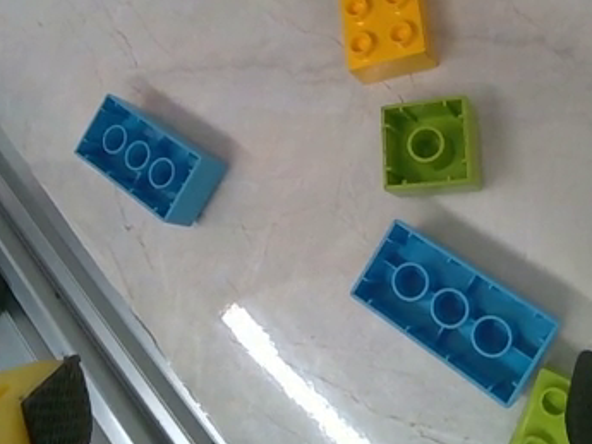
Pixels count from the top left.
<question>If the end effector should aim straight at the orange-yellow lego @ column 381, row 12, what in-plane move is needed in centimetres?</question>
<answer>Right by 2.3 cm, then up by 0.0 cm.</answer>
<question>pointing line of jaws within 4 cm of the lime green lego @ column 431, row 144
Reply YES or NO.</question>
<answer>NO.</answer>
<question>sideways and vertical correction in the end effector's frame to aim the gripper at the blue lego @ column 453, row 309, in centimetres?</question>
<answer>Right by 4.4 cm, then down by 7.9 cm.</answer>
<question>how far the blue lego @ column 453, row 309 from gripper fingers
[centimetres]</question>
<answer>14.4 cm.</answer>
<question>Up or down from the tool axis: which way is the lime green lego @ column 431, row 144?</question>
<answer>Down.</answer>
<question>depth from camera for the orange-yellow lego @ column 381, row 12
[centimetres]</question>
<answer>26.4 cm.</answer>
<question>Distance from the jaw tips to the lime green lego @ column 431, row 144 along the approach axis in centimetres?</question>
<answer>15.3 cm.</answer>
